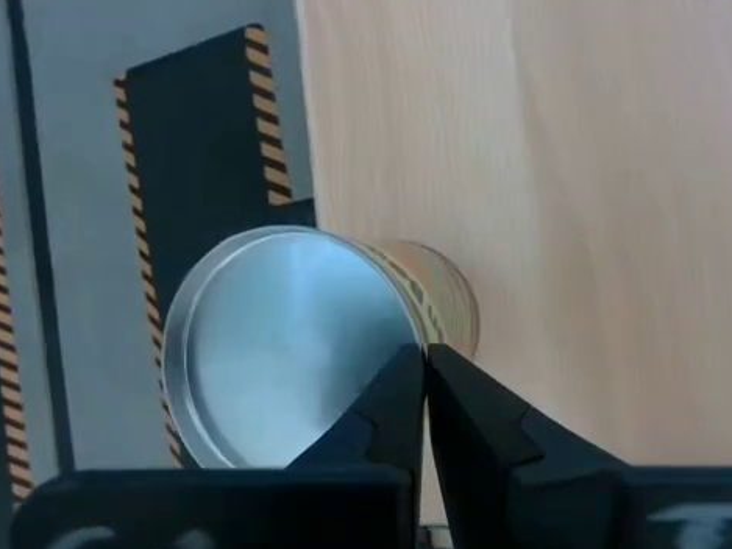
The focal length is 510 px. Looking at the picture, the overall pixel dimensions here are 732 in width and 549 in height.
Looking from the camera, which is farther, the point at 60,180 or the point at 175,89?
the point at 60,180

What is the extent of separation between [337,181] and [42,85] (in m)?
1.732

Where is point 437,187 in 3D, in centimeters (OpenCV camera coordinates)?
(2.9, -3.5, 20.2)

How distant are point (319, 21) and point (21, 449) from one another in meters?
1.934

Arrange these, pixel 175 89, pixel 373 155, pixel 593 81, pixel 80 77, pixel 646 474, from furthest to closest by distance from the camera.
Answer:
pixel 80 77 → pixel 175 89 → pixel 373 155 → pixel 593 81 → pixel 646 474

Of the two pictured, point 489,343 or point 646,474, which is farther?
point 489,343

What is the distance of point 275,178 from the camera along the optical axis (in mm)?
1254

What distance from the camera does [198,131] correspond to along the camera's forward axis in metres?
1.331

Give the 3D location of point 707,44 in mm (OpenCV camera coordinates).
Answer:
(117, -79, 170)

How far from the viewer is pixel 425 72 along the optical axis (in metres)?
0.202

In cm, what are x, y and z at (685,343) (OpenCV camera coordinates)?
(11.3, 2.5, 17.5)

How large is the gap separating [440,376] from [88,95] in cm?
170.9

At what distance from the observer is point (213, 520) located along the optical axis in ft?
0.119

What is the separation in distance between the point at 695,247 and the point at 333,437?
16.3 cm

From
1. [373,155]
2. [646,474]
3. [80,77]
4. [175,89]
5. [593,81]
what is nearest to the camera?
[646,474]

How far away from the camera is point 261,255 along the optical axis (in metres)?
0.123

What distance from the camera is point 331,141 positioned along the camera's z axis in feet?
0.708

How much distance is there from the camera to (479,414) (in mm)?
73

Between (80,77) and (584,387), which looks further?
(80,77)

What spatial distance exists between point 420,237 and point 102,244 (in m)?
1.522

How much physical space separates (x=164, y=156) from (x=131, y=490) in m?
1.473

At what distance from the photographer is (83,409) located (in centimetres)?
155.1

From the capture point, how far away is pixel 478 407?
7.5 centimetres
